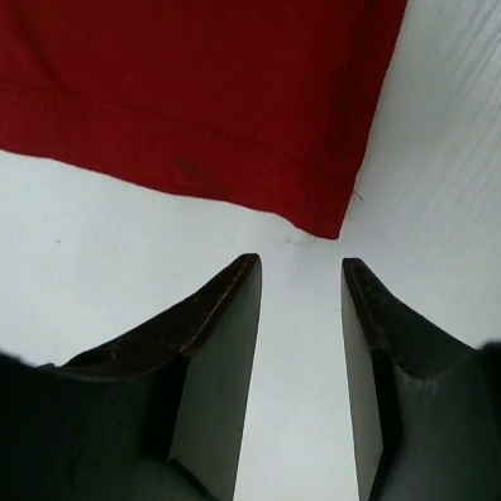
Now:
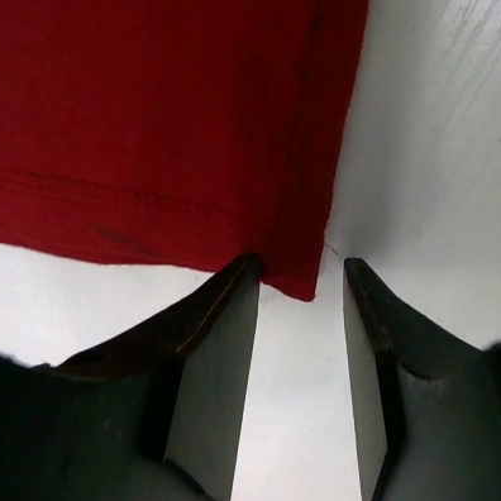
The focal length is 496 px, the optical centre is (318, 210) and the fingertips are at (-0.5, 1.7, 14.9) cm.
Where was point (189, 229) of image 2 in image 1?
[248, 166]
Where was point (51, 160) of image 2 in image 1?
[153, 97]
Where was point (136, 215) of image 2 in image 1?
[209, 151]
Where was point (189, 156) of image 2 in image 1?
[259, 102]
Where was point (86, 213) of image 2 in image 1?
[170, 146]
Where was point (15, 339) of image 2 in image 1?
[78, 268]
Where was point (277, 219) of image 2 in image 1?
[318, 162]
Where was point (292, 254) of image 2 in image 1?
[325, 195]
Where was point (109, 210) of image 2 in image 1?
[188, 145]
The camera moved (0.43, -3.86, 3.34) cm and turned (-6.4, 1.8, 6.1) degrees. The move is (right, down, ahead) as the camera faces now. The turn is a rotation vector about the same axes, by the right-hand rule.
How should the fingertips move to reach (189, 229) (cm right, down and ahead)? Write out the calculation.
Same point in image 1: (248, 166)
Lens distortion: small
Corrected for the turn = (248, 166) rotated by (6.4, -1.8, -6.1) degrees = (223, 118)
Parallax in y = 118 - 229 = -111 px
Pixels from centre = 118 - 210 = -92 px
Depth = (focal length * move down - pixels from centre * move ahead) / parallax = (496 * (-3.86) - (-92) * 3.34) / (-111) = (-1914.56 - (-307.28)) / (-111) = -1607.28 / (-111) = 14.5 cm
Right of the camera = (x - centre x) * depth / focal length = (189 - 318) * 14.5 / 496 = -3.8 cm
Down from the camera = (y - centre y) * depth / focal length = (229 - 210) * 14.5 / 496 = 0.6 cm
From the fingertips = (right, down, depth) - fingertips = (-3.8, 0.6, 14.5) - (-0.5, 1.7, 14.9) = (-3.3, -1.1, -0.4) cm
Between the fingers? maybe
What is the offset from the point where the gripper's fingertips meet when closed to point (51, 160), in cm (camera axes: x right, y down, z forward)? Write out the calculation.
Same point in image 1: (153, 97)
Lens distortion: small
Corrected for the turn = (153, 97) rotated by (6.4, -1.8, -6.1) degrees = (115, 55)
Parallax in y = 55 - 160 = -105 px
Pixels from centre = 55 - 210 = -155 px
Depth = (focal length * move down - pixels from centre * move ahead) / parallax = (496 * (-3.86) - (-155) * 3.34) / (-105) = (-1914.56 - (-517.7)) / (-105) = -1396.86 / (-105) = 13.3 cm
Right of the camera = (x - centre x) * depth / focal length = (51 - 318) * 13.3 / 496 = -7.2 cm
Down from the camera = (y - centre y) * depth / focal length = (160 - 210) * 13.3 / 496 = -1.3 cm
From the fingertips = (right, down, depth) - fingertips = (-7.2, -1.3, 13.3) - (-0.5, 1.7, 14.9) = (-6.7, -3.0, -1.6) cm
Between the fingers? no
